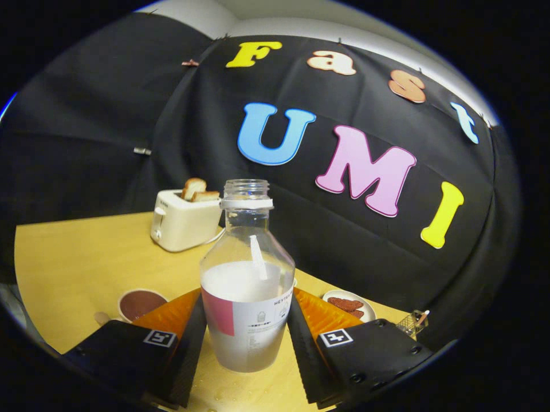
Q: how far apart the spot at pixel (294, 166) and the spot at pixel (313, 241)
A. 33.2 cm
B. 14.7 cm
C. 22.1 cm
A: A
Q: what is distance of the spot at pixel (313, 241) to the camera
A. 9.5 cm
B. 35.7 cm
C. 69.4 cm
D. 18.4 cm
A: C
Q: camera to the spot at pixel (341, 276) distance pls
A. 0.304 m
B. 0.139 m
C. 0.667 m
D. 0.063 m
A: C
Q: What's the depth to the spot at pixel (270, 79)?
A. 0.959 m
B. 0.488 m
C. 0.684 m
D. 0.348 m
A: C
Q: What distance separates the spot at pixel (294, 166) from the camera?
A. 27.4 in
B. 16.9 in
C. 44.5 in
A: A
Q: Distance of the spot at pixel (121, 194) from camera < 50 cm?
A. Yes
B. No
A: B
